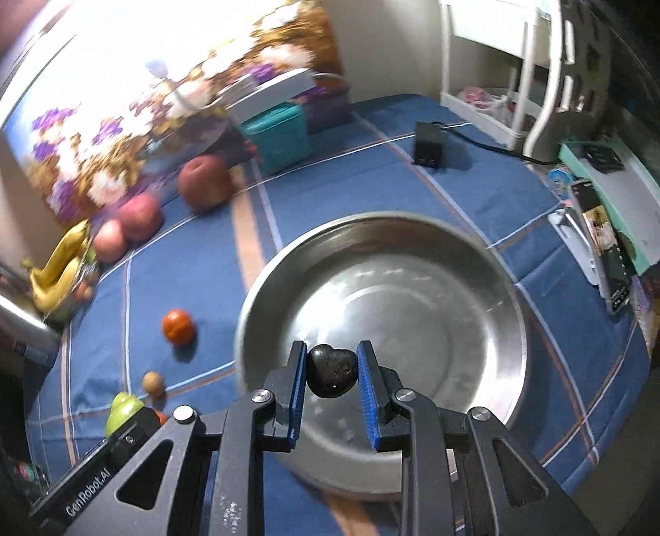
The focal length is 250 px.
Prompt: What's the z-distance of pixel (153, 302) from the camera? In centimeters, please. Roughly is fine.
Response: Approximately 26 centimeters.

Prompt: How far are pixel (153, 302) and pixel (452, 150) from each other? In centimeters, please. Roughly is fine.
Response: I get 46 centimeters.

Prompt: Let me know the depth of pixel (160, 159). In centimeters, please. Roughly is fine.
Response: About 30 centimeters.

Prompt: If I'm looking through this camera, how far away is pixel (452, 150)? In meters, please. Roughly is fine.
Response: 0.31 meters, roughly.

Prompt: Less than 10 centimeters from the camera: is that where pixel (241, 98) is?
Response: no

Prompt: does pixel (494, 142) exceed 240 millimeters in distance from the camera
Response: yes

